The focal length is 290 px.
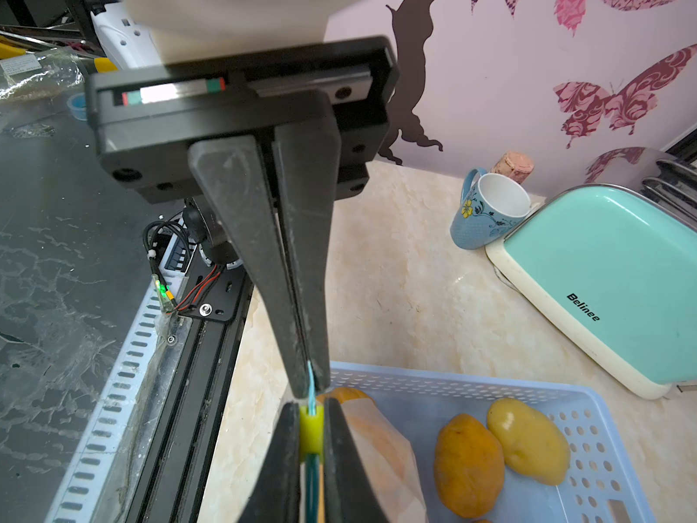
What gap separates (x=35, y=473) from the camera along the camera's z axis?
9.92 inches

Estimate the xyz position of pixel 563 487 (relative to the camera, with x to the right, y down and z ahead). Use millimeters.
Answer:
(238, 236, 373)

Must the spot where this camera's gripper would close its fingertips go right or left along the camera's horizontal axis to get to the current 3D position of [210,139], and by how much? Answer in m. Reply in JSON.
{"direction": "left", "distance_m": 0.031}

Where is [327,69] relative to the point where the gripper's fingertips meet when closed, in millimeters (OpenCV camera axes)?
(4, -110, 4)

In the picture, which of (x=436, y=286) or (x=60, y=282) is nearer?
(x=60, y=282)

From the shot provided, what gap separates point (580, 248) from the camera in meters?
0.421

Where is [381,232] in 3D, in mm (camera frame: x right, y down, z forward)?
(52, -47, 506)

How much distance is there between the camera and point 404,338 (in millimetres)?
423

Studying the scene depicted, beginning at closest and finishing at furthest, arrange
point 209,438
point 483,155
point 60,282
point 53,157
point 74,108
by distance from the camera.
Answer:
point 209,438, point 60,282, point 53,157, point 74,108, point 483,155

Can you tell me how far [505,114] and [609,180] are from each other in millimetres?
252

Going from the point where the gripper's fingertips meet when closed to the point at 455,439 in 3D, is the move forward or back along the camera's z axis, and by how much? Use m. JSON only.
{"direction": "forward", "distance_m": 0.237}

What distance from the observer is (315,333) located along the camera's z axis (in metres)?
0.094

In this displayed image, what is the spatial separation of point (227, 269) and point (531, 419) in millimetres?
400

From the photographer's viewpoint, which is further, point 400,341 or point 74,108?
point 74,108

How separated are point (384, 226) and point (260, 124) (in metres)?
0.435

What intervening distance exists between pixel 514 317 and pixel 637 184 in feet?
0.690

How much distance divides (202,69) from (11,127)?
2.072 feet

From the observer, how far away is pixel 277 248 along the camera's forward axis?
0.294 ft

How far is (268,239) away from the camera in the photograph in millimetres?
88

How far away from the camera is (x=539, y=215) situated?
44.5 centimetres

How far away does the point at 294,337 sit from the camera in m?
0.092

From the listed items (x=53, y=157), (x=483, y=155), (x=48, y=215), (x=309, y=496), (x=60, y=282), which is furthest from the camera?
(x=483, y=155)

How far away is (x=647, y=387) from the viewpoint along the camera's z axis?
44.7 centimetres

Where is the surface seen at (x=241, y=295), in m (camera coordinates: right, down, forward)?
(-0.149, 0.042, 0.387)

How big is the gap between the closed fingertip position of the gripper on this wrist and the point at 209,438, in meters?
0.287

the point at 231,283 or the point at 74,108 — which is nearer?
the point at 231,283

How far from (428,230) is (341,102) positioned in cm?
44.6
